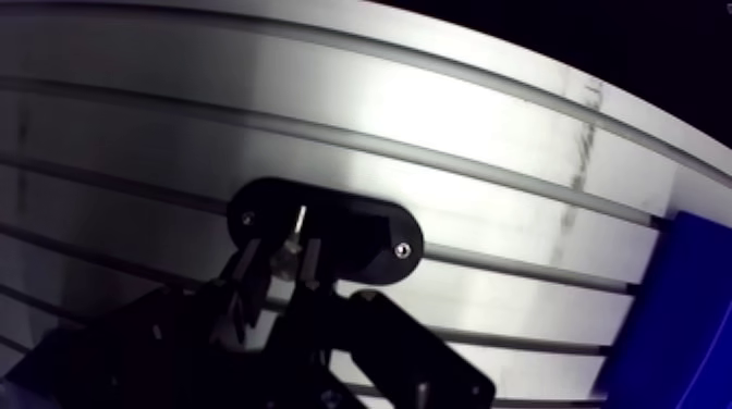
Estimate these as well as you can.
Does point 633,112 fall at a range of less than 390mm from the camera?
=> yep
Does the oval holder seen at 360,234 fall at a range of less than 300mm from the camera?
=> yep
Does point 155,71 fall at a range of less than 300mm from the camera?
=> yep
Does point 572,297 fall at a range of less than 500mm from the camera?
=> yep
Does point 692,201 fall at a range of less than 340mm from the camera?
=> yep
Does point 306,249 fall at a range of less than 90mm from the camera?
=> nope
